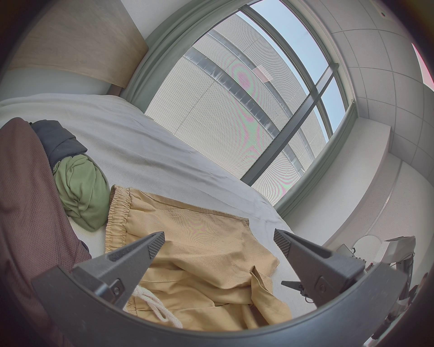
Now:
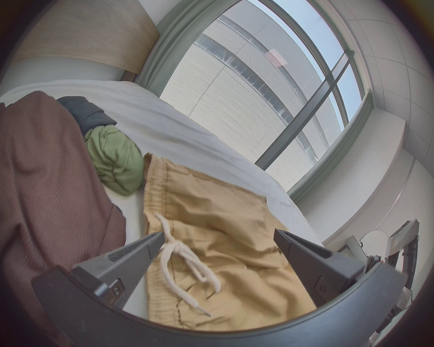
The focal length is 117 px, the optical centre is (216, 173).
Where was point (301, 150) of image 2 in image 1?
[287, 162]
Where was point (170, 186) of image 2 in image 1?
[129, 227]
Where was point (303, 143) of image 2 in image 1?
[290, 155]
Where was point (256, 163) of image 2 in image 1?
[242, 179]
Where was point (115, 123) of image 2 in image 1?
[86, 150]
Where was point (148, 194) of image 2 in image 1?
[109, 234]
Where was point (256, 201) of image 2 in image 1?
[236, 225]
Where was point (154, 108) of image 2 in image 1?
[136, 125]
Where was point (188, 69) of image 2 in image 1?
[175, 84]
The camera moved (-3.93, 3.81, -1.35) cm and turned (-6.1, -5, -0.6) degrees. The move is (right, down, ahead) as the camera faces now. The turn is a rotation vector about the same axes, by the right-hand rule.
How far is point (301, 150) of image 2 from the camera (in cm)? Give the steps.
In image 1: (287, 162)
Lens distortion: too large to triangulate
Depth by eye ≈ 139.4 cm
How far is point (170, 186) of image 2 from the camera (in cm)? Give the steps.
In image 1: (129, 227)
Lens distortion: too large to triangulate
Depth by eye ≈ 15.1 cm
